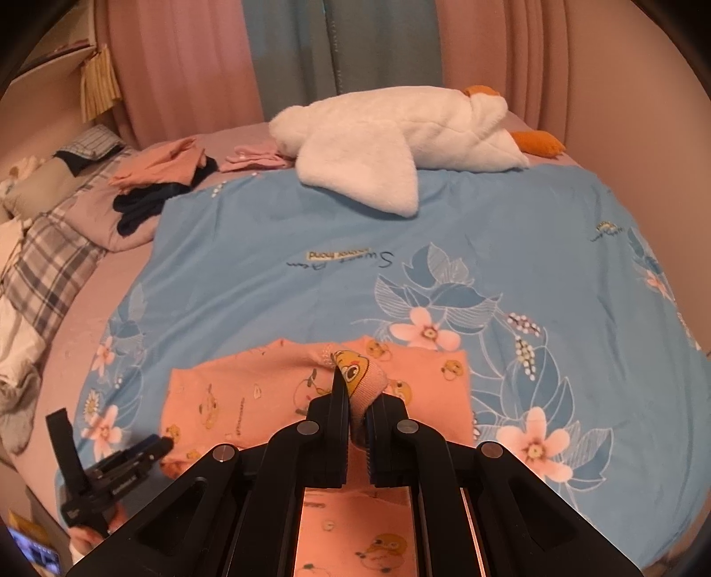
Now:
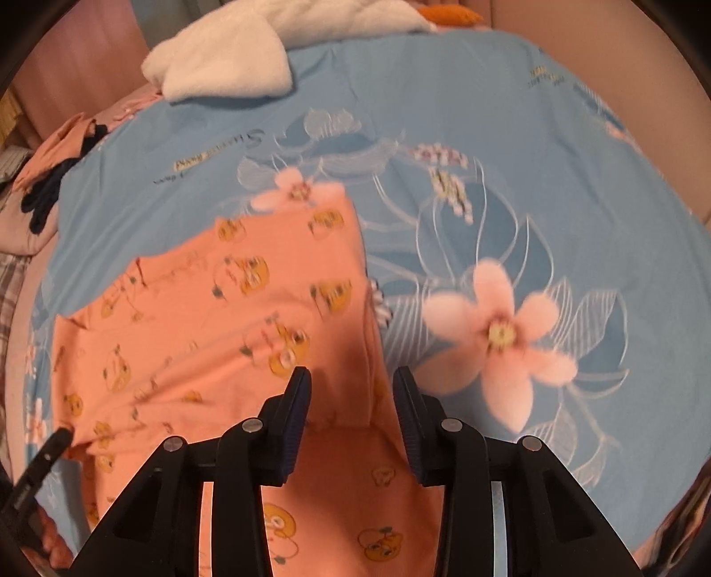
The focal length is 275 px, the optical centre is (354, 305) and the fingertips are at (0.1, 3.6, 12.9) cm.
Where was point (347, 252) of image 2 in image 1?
[464, 394]
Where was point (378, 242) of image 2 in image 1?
[478, 384]
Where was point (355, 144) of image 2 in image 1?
[469, 300]
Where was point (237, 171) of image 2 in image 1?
[374, 291]
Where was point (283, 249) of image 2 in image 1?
[422, 382]
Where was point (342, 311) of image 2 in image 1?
[455, 429]
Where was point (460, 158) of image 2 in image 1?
[536, 329]
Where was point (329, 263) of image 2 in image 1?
[453, 400]
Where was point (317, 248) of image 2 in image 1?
[446, 387]
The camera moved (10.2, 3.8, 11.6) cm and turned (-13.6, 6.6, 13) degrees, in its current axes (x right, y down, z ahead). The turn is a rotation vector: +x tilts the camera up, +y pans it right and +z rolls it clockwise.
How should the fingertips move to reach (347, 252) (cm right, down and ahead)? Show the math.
Match in image 1: (464, 394)
Lens distortion: too large to triangulate
Depth by eye ~ 17.8 cm
Right of the camera = (x - centre x) * depth / focal length = (347 - 354) * 17.8 / 275 = -0.5 cm
Down from the camera = (y - centre y) * depth / focal length = (252 - 305) * 17.8 / 275 = -3.4 cm
Offset = (right, down, depth) - fingertips = (-0.5, -3.4, 17.8) - (0.1, 3.6, 12.9) = (-0.6, -7.0, 4.9) cm
If I closed now, would that point be between the fingertips? no
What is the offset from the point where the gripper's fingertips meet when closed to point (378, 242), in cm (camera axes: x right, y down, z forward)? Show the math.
Match in image 1: (478, 384)
Lens distortion: too large to triangulate
Depth by eye ~ 19.4 cm
Right of the camera = (x - centre x) * depth / focal length = (378 - 354) * 19.4 / 275 = 1.7 cm
Down from the camera = (y - centre y) * depth / focal length = (242 - 305) * 19.4 / 275 = -4.4 cm
Offset = (right, down, depth) - fingertips = (1.7, -4.4, 19.4) - (0.1, 3.6, 12.9) = (1.6, -8.0, 6.5) cm
If I closed now, would that point be between the fingertips? no
